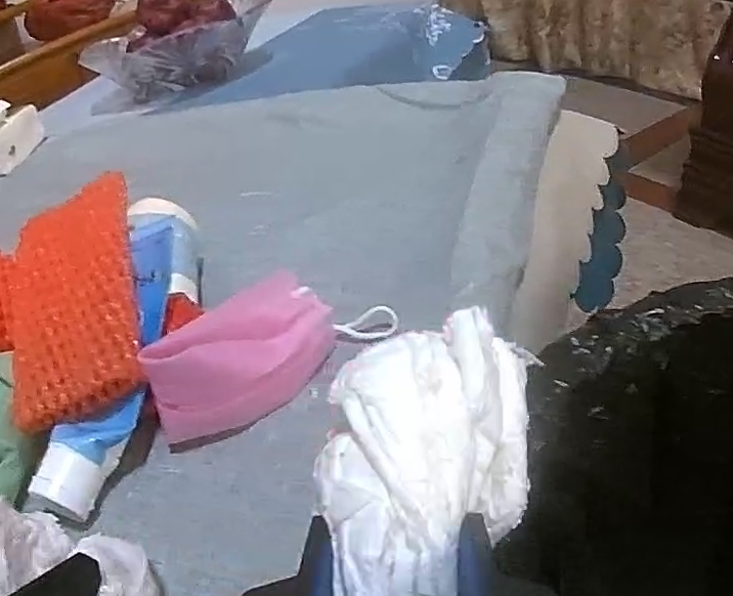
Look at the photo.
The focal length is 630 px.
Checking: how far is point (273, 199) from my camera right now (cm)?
It's 42.2 cm away.
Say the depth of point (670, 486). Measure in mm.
The camera is 249 mm from point (670, 486).
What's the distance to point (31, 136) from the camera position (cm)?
Point (31, 136) sits about 68.8 cm away.
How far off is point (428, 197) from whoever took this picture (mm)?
It's 380 mm away.
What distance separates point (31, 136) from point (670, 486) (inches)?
roughly 30.0 in
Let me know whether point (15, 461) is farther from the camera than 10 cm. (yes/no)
Yes.
